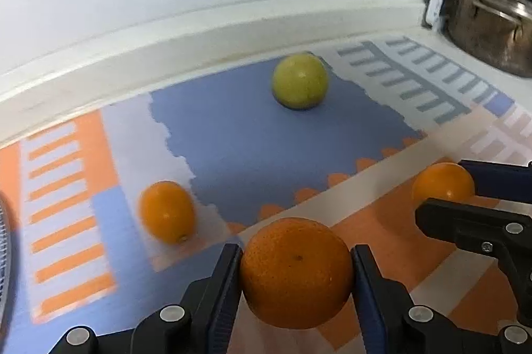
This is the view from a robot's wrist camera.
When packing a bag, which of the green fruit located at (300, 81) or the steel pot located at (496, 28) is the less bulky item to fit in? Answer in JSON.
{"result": "the green fruit"}

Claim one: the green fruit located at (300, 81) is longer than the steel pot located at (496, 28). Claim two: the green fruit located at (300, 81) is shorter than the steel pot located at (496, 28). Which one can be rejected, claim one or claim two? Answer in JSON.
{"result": "claim one"}

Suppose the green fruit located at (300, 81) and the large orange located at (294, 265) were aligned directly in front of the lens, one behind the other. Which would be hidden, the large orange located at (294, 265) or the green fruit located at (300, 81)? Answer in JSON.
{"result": "the green fruit"}

